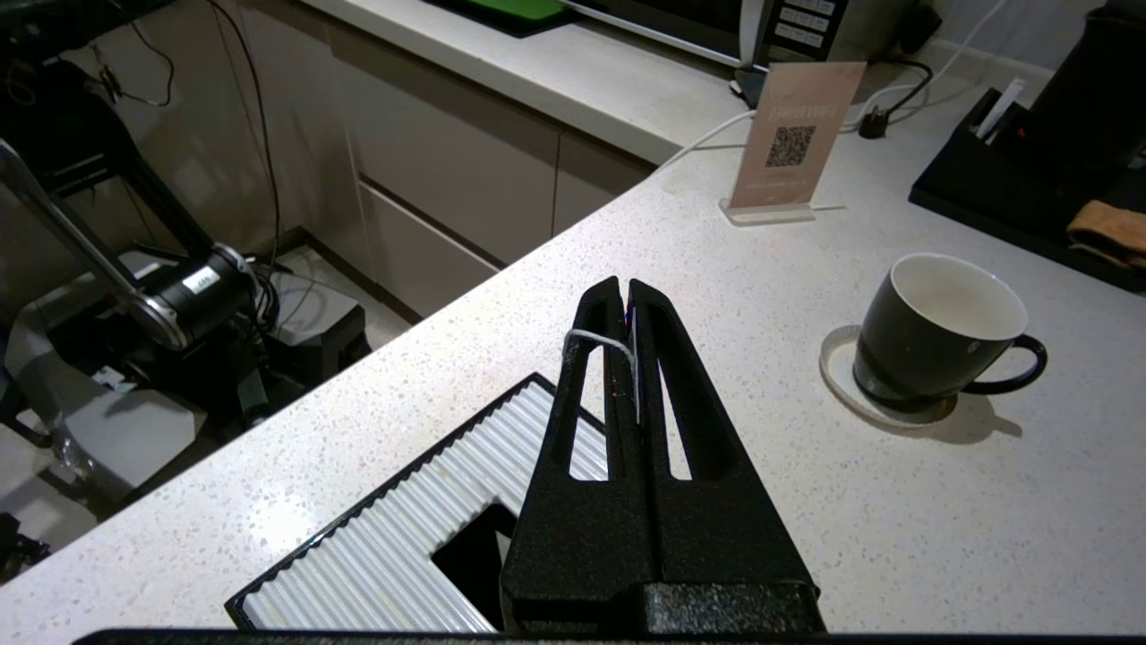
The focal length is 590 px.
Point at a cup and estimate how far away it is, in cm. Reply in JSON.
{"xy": [936, 331], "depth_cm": 37.9}
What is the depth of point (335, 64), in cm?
116.3
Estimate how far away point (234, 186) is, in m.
1.531
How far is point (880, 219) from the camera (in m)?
0.640
